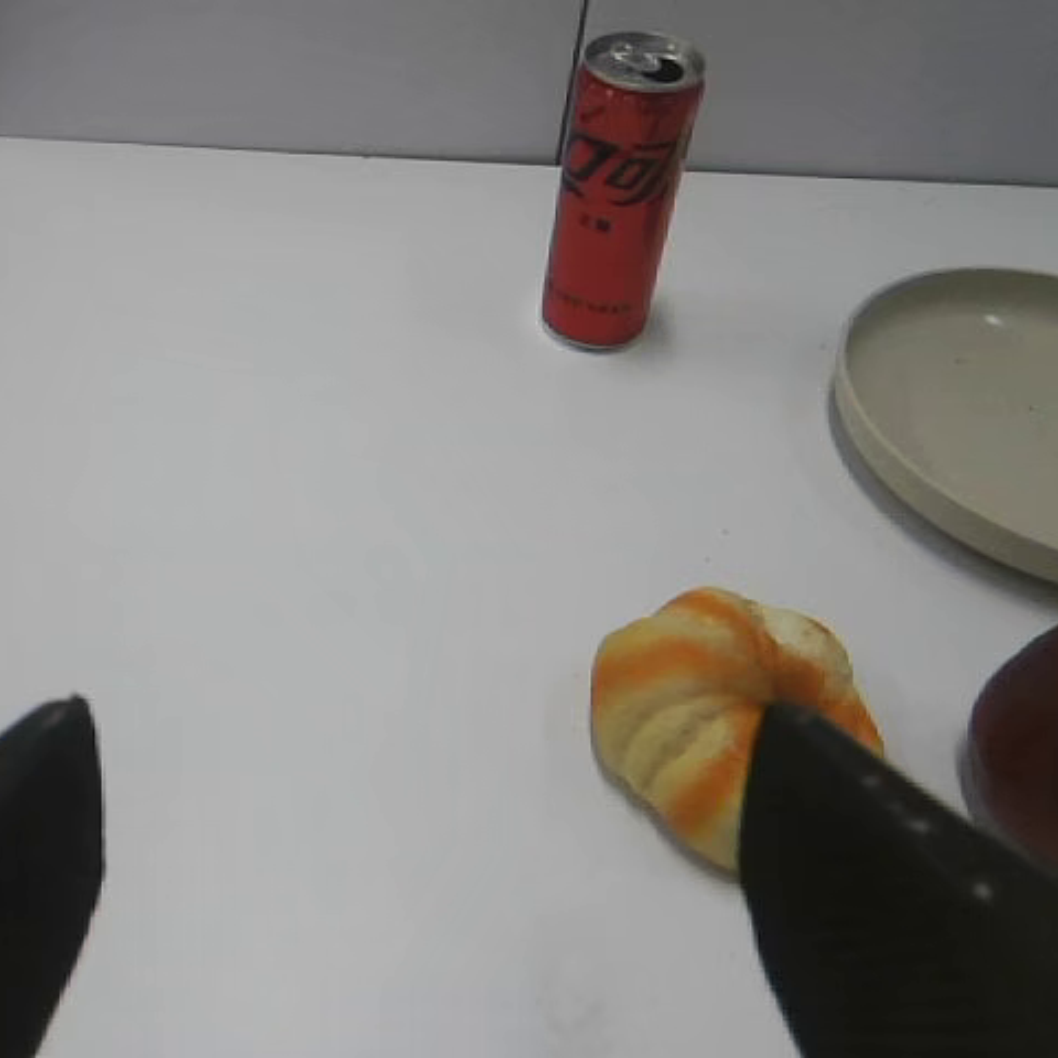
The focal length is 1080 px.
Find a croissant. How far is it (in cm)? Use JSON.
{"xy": [721, 717], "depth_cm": 31.5}
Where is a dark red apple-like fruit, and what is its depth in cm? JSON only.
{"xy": [1048, 748], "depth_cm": 31.2}
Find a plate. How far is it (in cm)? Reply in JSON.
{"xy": [988, 417], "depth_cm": 49.7}
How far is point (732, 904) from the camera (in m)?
0.331
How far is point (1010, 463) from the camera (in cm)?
47.5
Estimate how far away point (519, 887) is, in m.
0.334
